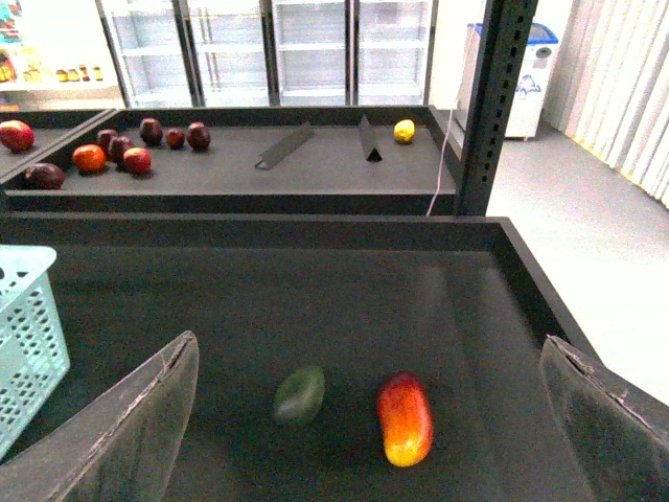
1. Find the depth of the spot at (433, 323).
It's 68.6 cm away.
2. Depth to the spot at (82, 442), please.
About 6.4 cm.
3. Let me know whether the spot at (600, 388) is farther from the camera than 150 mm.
No
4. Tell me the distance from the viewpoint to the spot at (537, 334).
It's about 65.7 cm away.
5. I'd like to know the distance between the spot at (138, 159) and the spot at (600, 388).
My estimate is 128.9 cm.
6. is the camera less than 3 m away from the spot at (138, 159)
Yes
